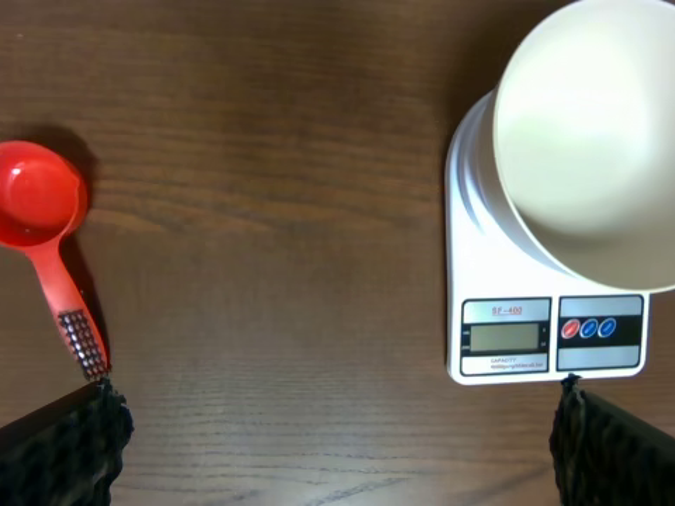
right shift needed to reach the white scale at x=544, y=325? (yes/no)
Yes.

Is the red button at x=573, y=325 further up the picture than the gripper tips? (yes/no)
Yes.

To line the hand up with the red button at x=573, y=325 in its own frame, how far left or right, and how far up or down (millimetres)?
165 millimetres to the right, then 118 millimetres down.

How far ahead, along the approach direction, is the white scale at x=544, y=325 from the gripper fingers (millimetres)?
198 millimetres.

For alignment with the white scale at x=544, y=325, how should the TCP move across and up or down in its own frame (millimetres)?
143 millimetres to the right, then 117 millimetres down.

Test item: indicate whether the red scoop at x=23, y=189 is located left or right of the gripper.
Left.

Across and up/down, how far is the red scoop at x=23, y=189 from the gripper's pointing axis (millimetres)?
209 millimetres to the left, then 20 millimetres down.

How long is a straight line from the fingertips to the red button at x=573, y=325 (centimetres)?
28.5 centimetres.

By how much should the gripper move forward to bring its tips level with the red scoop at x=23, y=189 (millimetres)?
213 millimetres.

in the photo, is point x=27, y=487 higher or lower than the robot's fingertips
Lower.

